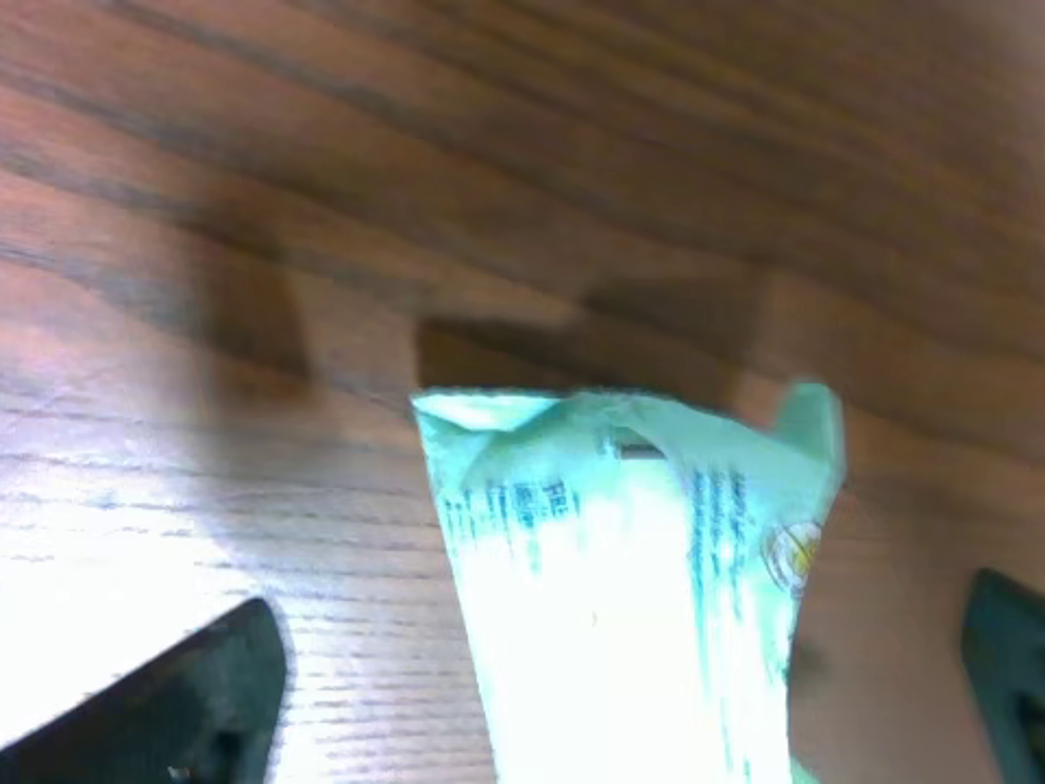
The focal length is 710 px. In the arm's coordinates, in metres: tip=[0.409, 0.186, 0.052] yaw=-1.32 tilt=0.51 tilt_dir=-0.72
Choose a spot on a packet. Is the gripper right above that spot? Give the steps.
Packet: pixel (634, 512)
Where the gripper would land: (526, 560)
Offset right in the image ≈ 0.017 m
Offset up in the image ≈ 0.009 m
Image right, in the arm's axes = (cos(yaw), sin(yaw)) = (cos(-1.32), sin(-1.32)) = (0.248, -0.969)
Image up, in the arm's axes = (-sin(yaw), cos(yaw)) = (0.969, 0.248)
Move = offset right × image right + offset up × image up = 0.017 × (0.248, -0.969) + 0.009 × (0.969, 0.248) = (0.013, -0.014) m
Target = tip + move = (0.409, 0.186) + (0.013, -0.014) = (0.422, 0.172) m
Distance to move = √(0.013² + (-0.014)²) = 0.019 m
Lined up (within 0.02 m)? 0.019 < 0.02, so yes
